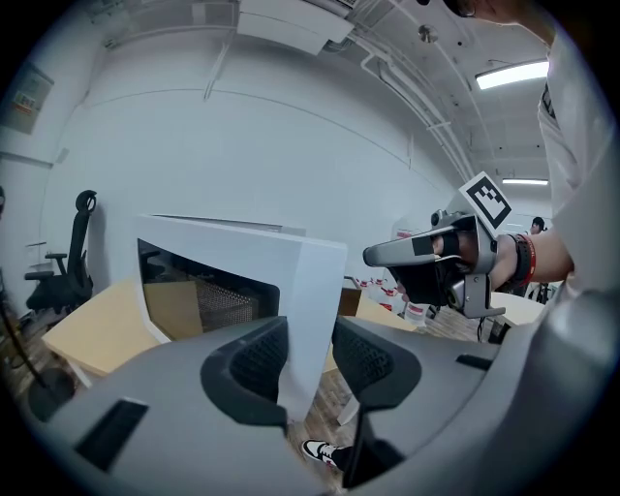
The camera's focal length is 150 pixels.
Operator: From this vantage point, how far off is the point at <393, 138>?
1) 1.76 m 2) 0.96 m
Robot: 1
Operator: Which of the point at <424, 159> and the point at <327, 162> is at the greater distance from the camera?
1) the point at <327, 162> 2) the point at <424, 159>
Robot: 2
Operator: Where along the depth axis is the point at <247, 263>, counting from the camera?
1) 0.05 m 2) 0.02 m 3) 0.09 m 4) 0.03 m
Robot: 3
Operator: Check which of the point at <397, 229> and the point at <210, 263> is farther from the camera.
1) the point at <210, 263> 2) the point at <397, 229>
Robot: 2
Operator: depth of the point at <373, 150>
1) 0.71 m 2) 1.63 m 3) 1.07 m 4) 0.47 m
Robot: 2
